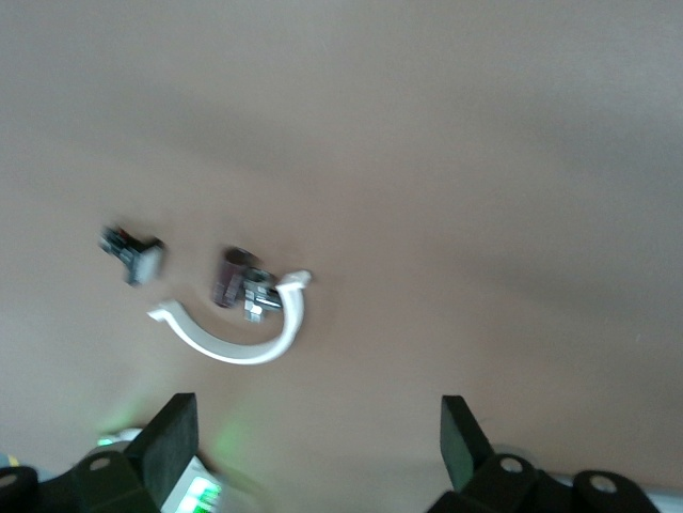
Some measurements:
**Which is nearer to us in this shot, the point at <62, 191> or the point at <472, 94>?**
the point at <472, 94>

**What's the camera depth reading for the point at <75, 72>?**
37.1cm

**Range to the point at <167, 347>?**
52.1cm

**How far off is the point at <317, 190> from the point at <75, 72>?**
24.4cm

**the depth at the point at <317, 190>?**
38.0cm

